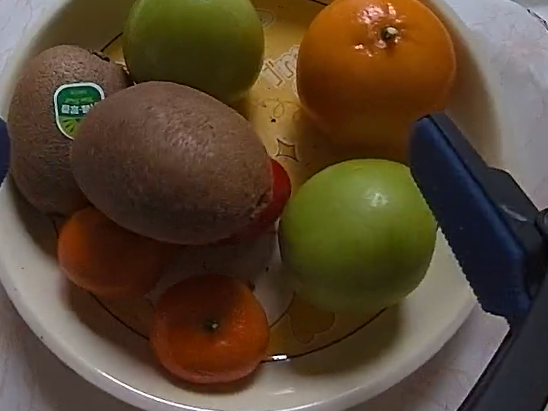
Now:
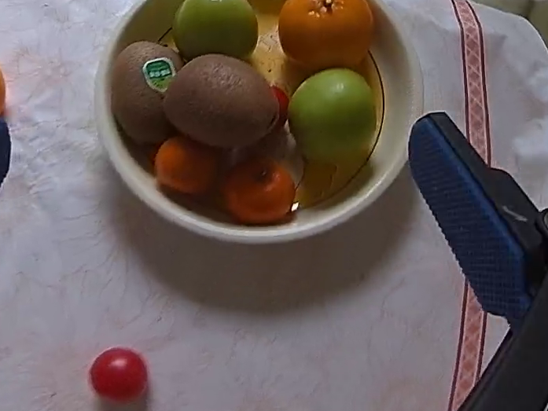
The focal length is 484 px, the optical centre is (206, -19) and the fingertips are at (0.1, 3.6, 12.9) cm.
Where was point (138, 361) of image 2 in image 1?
out of view
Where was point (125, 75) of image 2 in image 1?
[26, 100]
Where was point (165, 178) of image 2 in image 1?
[69, 272]
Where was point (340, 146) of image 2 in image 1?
[356, 298]
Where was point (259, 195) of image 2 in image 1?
[203, 353]
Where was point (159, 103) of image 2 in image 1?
[66, 157]
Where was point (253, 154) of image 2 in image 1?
[211, 270]
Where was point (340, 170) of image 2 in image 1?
[349, 314]
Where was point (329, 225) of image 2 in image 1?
out of view
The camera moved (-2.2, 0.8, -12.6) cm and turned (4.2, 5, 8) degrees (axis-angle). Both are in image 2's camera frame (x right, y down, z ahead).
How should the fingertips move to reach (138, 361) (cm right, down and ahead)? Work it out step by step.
Same point in image 1: out of view, so can't triangulate
Depth ≈ 19.0 cm
Right of the camera ≈ -3.5 cm
Down from the camera ≈ 19.6 cm
Offset = (right, down, depth) - fingertips = (-3.5, 19.6, 19.0) - (0.1, 3.6, 12.9) = (-3.6, 16.0, 6.1) cm
Between the fingers? no
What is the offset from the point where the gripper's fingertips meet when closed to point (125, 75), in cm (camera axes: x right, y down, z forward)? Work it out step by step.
Same point in image 1: (26, 100)
Lens distortion: significant, but it mostly cancels in the depth
With the camera's turn undone = (26, 100) rotated by (-4.2, -5, -8) degrees = (-6, 172)
Disparity in x = -6 - 125 = -131 px
Pixels from centre = -6 - 206 = -212 px
Depth = (focal length · move right - pixels from centre · move ahead) / disparity = (484 · (-2.2) - (-212) · (-12.6)) / (-131) = (-1064.8 - 2671.2) / (-131) = -3736 / (-131) = 28.5 cm
Right of the camera ≈ -4.9 cm
Down from the camera ≈ 5.7 cm
Offset = (right, down, depth) - fingertips = (-4.9, 5.7, 28.5) - (0.1, 3.6, 12.9) = (-5.0, 2.1, 15.6) cm
Between the fingers? no
